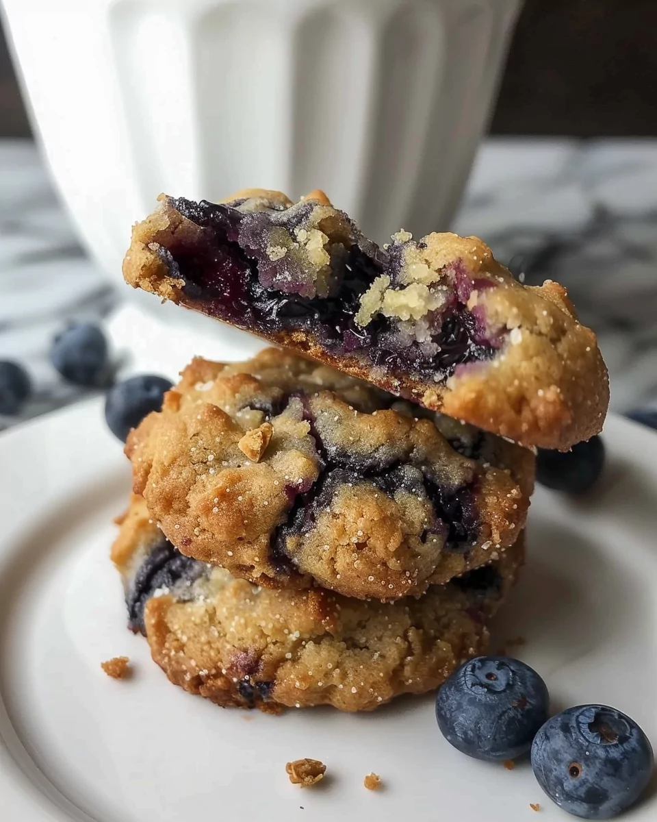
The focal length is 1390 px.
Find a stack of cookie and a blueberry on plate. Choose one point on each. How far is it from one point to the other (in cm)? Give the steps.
Stack of cookie: pixel (338, 453), depth: about 20.7 cm
Blueberry on plate: pixel (492, 707), depth: about 19.9 cm
Difference in the image plane: about 4.2 cm
Depth difference = 20.7 - 19.9 = 0.8 cm
Distance = sqrt(difference in the image plane^2 + depth difference^2) = sqrt(4.2^2 + 0.8^2) = 4.3 cm
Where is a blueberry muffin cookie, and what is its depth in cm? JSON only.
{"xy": [382, 311], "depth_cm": 19.3}
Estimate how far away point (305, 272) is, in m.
0.194
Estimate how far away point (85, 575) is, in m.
0.239
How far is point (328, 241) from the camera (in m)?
0.197
